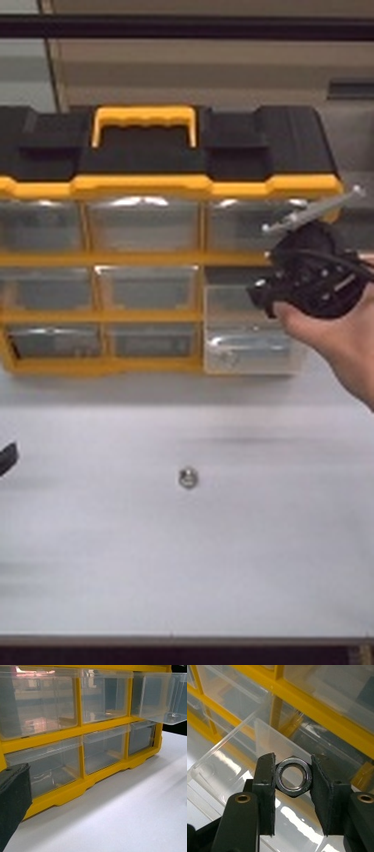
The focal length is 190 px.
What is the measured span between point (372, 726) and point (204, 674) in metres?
0.196

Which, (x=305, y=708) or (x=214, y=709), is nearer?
(x=305, y=708)

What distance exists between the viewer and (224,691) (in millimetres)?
217

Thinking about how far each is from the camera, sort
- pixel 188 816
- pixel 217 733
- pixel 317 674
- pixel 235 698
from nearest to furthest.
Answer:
pixel 317 674 → pixel 235 698 → pixel 188 816 → pixel 217 733

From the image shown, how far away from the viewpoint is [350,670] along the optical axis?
0.112 metres

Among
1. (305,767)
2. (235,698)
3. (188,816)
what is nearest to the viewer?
(305,767)

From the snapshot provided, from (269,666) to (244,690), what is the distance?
0.118 ft

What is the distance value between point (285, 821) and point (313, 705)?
0.218 meters

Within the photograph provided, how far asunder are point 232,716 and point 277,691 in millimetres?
110

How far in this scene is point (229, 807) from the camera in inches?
2.57

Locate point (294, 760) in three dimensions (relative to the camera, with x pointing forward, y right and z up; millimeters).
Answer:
(100, 7, -1)

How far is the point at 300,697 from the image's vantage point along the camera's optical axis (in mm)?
143

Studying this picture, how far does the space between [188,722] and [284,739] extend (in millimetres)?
282

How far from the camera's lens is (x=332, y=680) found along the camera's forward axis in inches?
4.86

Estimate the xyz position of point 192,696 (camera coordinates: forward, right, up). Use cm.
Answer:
(26.8, -12.9, 9.1)

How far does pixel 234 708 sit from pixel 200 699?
6.6 cm

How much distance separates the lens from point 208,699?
25.2 cm

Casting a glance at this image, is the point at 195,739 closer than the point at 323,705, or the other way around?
the point at 323,705

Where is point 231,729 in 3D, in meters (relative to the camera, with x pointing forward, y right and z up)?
(0.258, -0.069, 0.040)

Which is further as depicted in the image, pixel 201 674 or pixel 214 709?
pixel 214 709

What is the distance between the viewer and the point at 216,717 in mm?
263

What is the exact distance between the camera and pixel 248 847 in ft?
0.161

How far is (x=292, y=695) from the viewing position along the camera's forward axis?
14.5 cm
